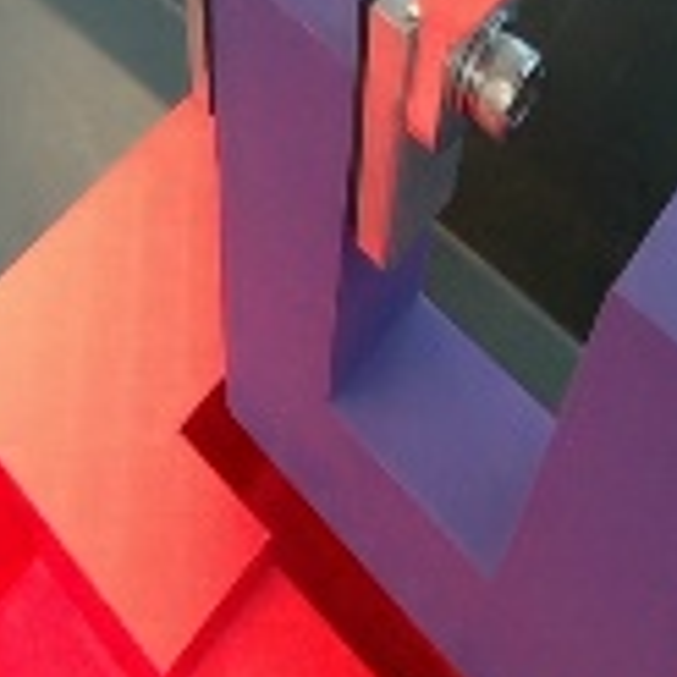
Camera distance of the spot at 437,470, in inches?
6.8 in, roughly.
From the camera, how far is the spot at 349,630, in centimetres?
Close to 22.1 cm.
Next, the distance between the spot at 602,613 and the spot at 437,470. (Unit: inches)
I get 1.6 in.
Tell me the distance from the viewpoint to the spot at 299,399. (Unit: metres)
Somewhere near 0.184 m.
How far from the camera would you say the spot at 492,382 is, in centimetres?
It's about 18.1 cm away.
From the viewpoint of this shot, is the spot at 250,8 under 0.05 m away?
No
